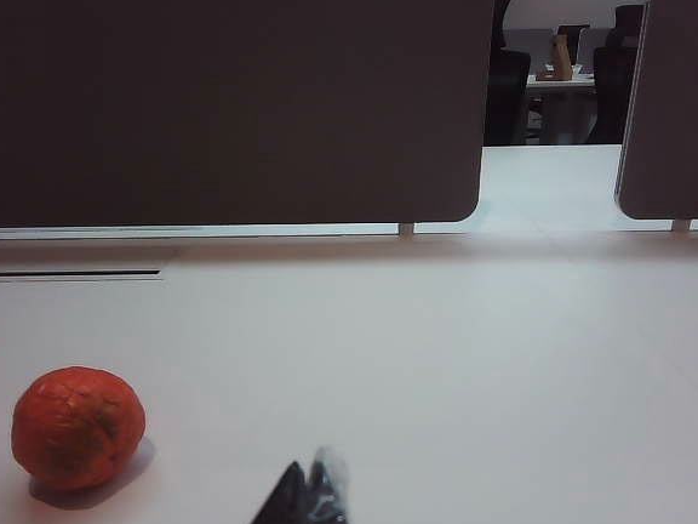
(1) What's the z-distance of the spot at [213, 169] from the camera? A rough figure will do.
Solution: 76 centimeters
(2) How far away from the viewer does the spot at [122, 163] sit? A rough figure will do.
Solution: 75 centimeters
(3) Compute the depth of the spot at [131, 314] in camera coordinates. A rough figure will do.
Solution: 59 centimeters
(4) How much depth separates the spot at [428, 409] from the spot at [320, 272]? A rough figure will do.
Solution: 26 centimeters
